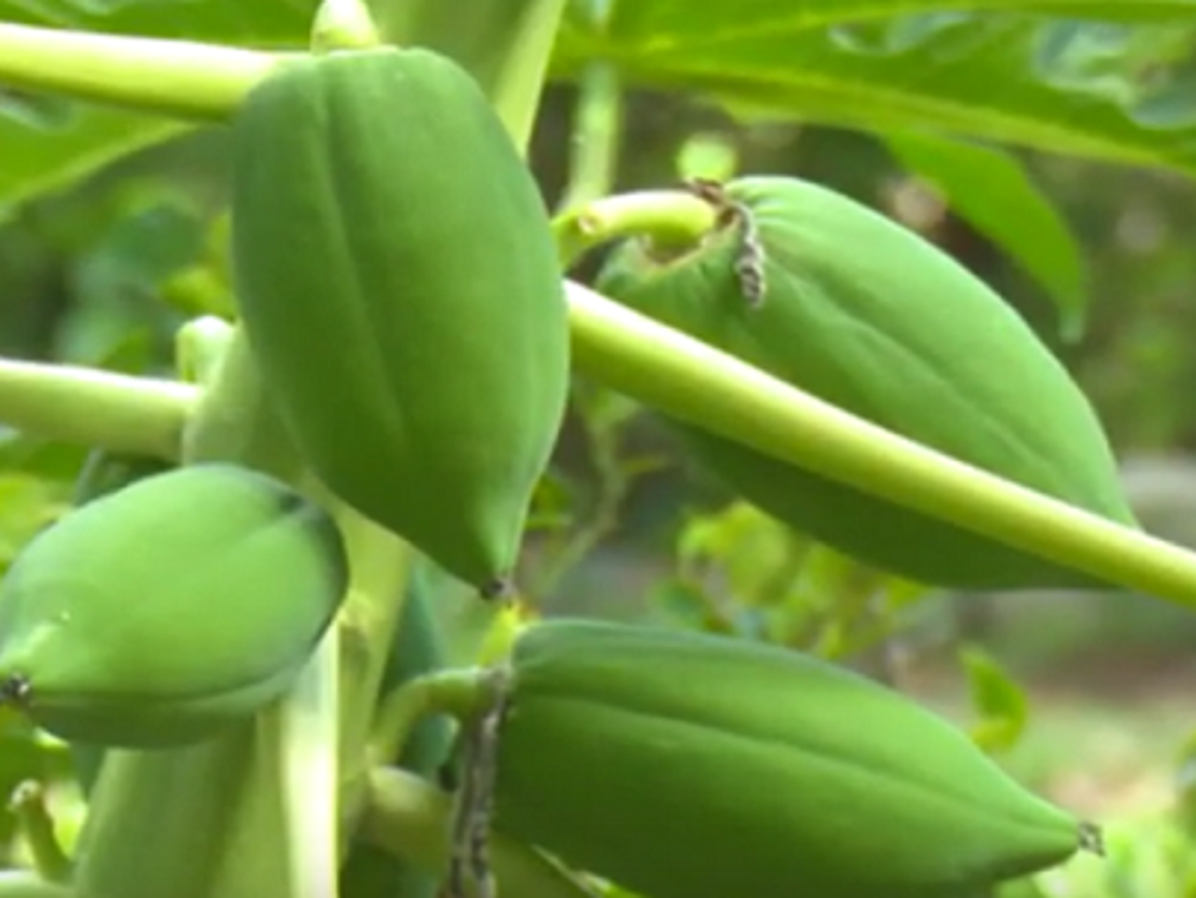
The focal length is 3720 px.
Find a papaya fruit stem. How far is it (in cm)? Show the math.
Location: (633, 220)
Opposite edges: (553, 231), (719, 214)
Size in pixels = √((719 − 553)² + (231 − 214)²) = 167 px
Real size ≈ 5.2 cm
Depth = focal length × real size ÷ size in pixels = 3720 × 5.2 ÷ 167 = 115.8 cm
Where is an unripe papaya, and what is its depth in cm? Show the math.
Location: (403, 296)
Opposite edges: (332, 54), (485, 592)
Size in pixels = √((485 − 332)² + (592 − 54)²) = 559 px
Real size ≈ 15.4 cm
Depth = focal length × real size ÷ size in pixels = 3720 × 15.4 ÷ 559 = 102.5 cm
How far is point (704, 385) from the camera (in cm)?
108.5
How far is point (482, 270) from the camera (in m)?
1.02
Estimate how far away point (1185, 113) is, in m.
1.39
